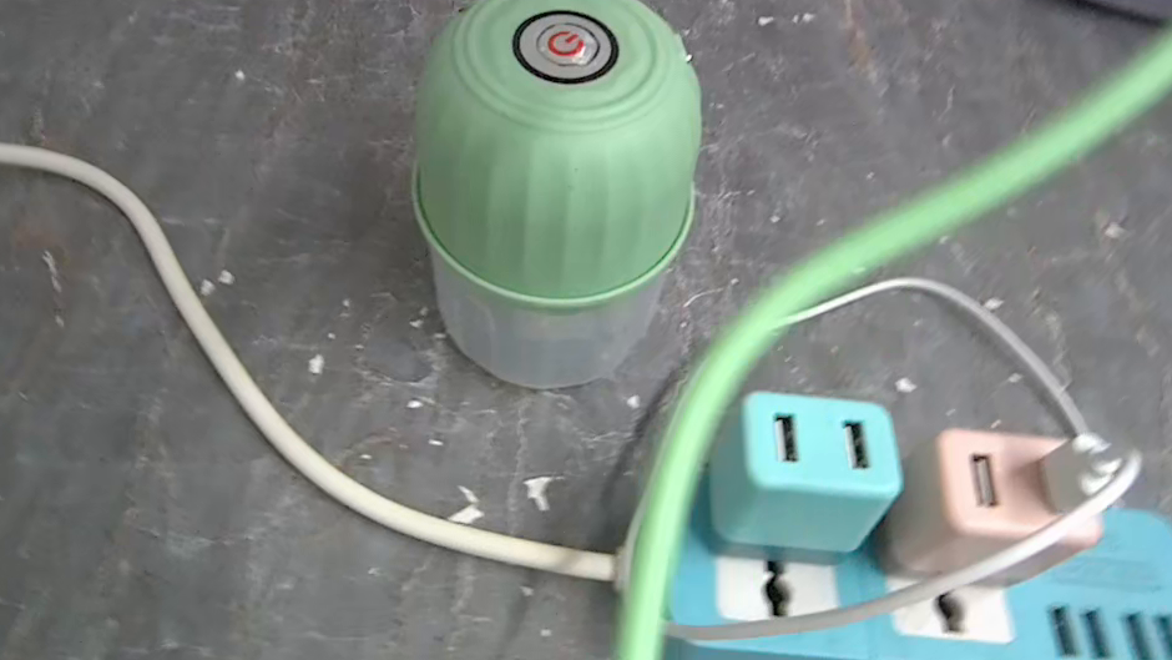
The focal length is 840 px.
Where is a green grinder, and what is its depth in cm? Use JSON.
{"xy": [559, 115], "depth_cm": 21.6}
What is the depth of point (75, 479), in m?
0.265
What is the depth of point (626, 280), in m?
0.250
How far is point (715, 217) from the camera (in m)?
0.351
